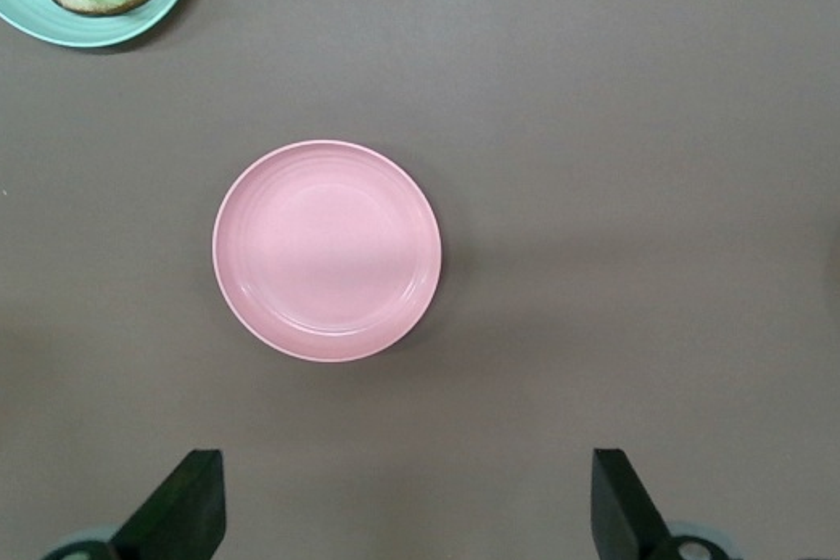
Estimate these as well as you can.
Prompt: How far away is the pink plate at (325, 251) from the hand's fingertips?
A. 41.1 cm
B. 138.7 cm
C. 92.4 cm
D. 61.6 cm
Response: A

